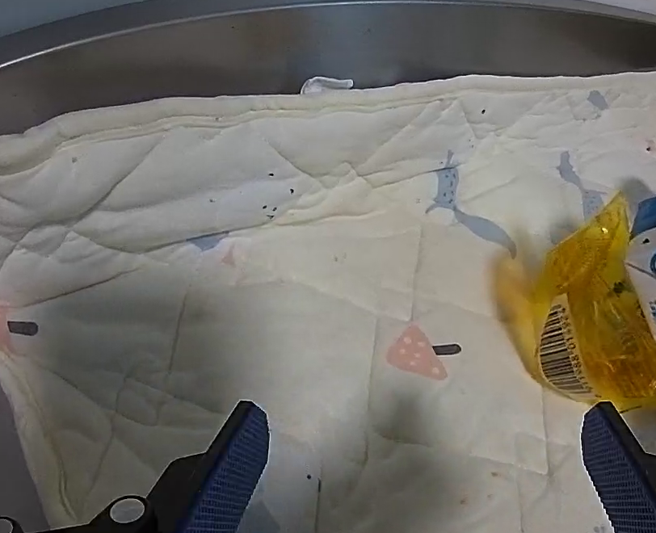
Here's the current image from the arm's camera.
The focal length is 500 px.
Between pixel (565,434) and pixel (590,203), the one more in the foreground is pixel (565,434).
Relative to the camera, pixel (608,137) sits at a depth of 38 centimeters.
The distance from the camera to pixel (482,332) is 22 centimeters.
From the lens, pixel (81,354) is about 17 centimeters away.
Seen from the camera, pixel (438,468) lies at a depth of 18 centimeters.
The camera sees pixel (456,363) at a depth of 21 centimeters.
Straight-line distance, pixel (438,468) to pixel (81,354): 14 centimeters.
